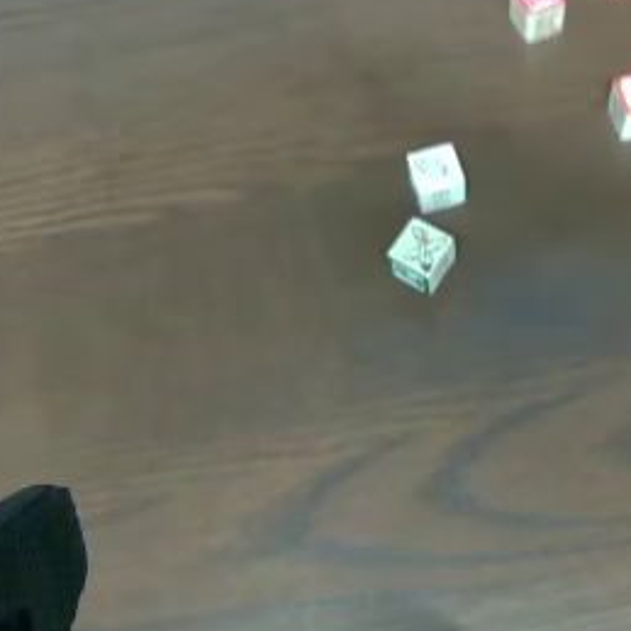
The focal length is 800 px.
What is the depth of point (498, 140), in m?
0.54
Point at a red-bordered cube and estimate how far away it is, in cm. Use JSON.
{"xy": [537, 3], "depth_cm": 55.0}
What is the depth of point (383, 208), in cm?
52.1
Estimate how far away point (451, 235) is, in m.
0.51
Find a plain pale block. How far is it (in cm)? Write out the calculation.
Location: (422, 249)
Endpoints: (395, 239), (447, 270)
Size in pixels = √((447 − 395)² + (270 − 239)²) = 61 px
Real size ≈ 3.6 cm
Distance = focal length × real size / size in pixels = 800 × 3.6 / 61 = 47.2 cm
